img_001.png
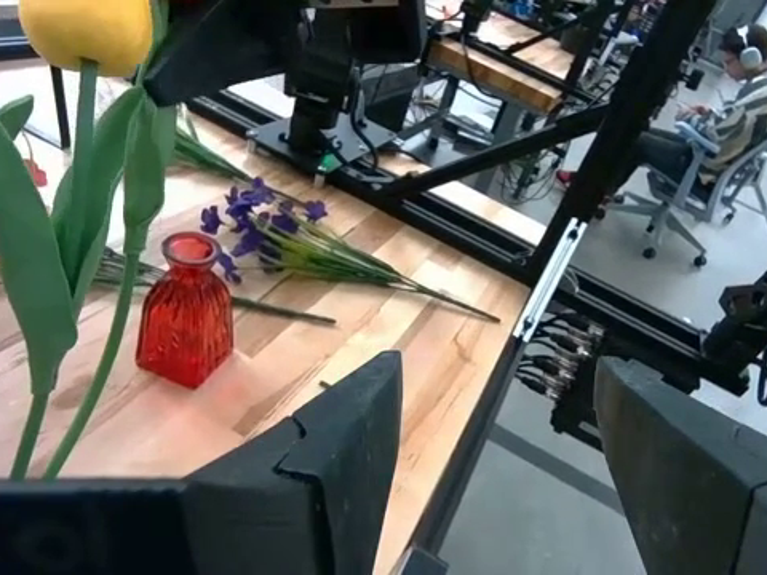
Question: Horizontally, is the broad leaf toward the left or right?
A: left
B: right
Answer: A

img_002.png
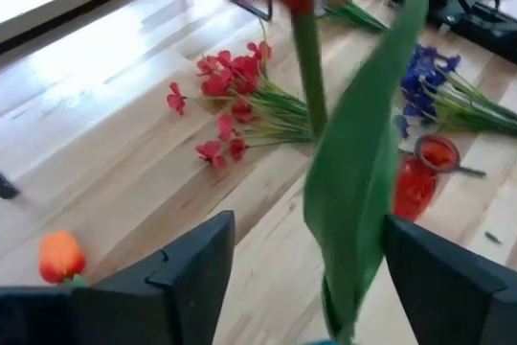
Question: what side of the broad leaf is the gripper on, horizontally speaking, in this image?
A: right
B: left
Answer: B

